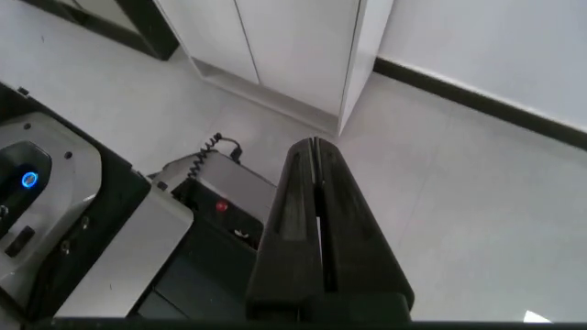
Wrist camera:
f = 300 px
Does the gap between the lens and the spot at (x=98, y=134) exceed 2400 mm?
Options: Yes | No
No

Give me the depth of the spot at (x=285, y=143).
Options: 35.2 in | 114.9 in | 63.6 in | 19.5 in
35.2 in

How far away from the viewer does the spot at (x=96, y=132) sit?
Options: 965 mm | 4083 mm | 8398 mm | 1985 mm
965 mm

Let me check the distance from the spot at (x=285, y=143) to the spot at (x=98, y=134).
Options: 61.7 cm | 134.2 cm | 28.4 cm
61.7 cm

